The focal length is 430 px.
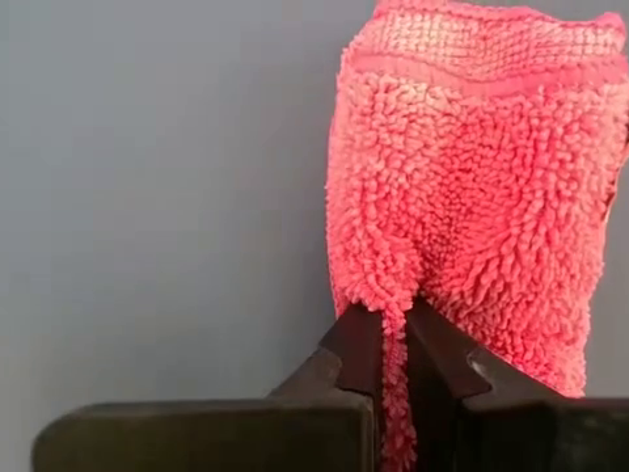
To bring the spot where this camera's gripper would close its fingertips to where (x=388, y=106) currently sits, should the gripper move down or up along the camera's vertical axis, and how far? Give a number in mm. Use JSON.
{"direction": "up", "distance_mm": 47}

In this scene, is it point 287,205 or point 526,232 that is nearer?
point 526,232

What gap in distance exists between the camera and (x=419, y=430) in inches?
3.06

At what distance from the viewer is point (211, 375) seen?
0.123 m

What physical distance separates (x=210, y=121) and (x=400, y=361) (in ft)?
0.258

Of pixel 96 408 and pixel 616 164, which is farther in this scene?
pixel 616 164

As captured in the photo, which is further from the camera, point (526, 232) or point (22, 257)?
point (22, 257)

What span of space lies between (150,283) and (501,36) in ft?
0.352

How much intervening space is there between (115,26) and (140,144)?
0.102ft

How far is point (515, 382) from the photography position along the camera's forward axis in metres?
0.060

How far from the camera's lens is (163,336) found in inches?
4.80

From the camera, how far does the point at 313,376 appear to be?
65 mm

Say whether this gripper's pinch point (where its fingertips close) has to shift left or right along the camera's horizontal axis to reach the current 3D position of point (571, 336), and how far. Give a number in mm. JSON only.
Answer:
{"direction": "right", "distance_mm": 39}

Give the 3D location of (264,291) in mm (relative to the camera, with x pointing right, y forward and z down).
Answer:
(-14, 121, 16)

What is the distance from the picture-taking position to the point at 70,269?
120mm

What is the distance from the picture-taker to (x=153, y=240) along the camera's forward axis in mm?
119

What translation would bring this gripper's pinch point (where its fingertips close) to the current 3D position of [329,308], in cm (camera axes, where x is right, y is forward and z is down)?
(-1.4, 1.4, 0.1)

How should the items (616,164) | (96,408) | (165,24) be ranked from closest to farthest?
(96,408) → (616,164) → (165,24)

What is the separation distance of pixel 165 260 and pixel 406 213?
68 millimetres

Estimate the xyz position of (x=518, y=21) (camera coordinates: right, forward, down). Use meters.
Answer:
(0.044, 0.087, -0.046)

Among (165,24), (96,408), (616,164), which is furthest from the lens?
(165,24)

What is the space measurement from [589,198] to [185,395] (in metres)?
0.115

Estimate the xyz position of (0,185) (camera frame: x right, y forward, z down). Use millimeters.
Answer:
(-83, 118, -13)

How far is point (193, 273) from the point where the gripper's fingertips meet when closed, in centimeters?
5.4

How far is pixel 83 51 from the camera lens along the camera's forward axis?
4.54 inches

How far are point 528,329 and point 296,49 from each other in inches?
3.61

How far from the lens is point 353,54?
93 millimetres
